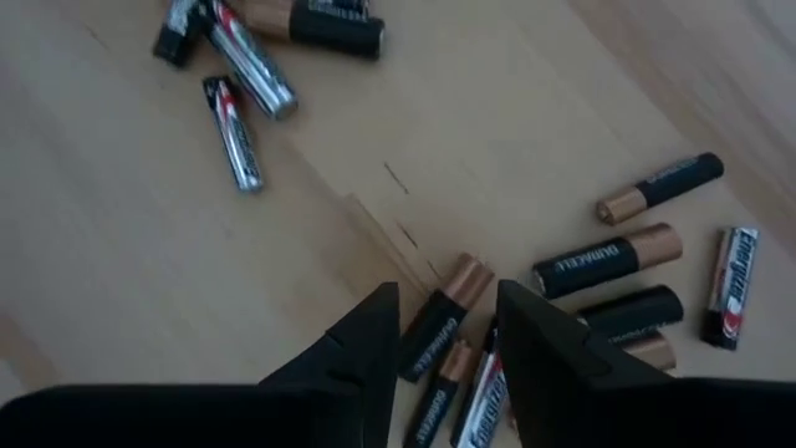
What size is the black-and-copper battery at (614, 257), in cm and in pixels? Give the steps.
Physical size ≈ 5.2 cm
Opposite edges: (534, 284), (679, 237)
Size in the image = √((679 − 534)² + (284 − 237)²) = 152 px
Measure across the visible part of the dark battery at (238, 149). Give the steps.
Physical size ≈ 4.4 cm
Opposite edges: (215, 78), (253, 192)
Size in the image = √((253 − 215)² + (192 − 78)²) = 120 px
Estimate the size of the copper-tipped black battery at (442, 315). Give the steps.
Physical size ≈ 4.9 cm
Opposite edges: (402, 377), (479, 261)
Size in the image = √((479 − 402)² + (377 − 261)²) = 139 px
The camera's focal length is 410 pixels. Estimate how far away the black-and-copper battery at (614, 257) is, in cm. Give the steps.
Distance = focal length × physical size / size in the image = 410 × 5.2 / 152 = 14.0 cm
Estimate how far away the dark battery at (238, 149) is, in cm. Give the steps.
Distance = focal length × physical size / size in the image = 410 × 4.4 / 120 = 15.0 cm
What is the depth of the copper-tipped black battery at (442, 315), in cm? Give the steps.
Distance = focal length × physical size / size in the image = 410 × 4.9 / 139 = 14.5 cm
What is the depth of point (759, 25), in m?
0.150
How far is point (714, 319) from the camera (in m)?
0.145
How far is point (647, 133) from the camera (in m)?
0.150
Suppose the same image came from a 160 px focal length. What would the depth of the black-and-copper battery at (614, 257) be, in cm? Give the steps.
Distance = focal length × physical size / size in the image = 160 × 5.2 / 152 = 5.5 cm
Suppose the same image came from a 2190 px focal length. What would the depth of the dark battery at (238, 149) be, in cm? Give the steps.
Distance = focal length × physical size / size in the image = 2190 × 4.4 / 120 = 80.3 cm
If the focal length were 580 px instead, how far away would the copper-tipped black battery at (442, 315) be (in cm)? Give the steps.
Distance = focal length × physical size / size in the image = 580 × 4.9 / 139 = 20.4 cm
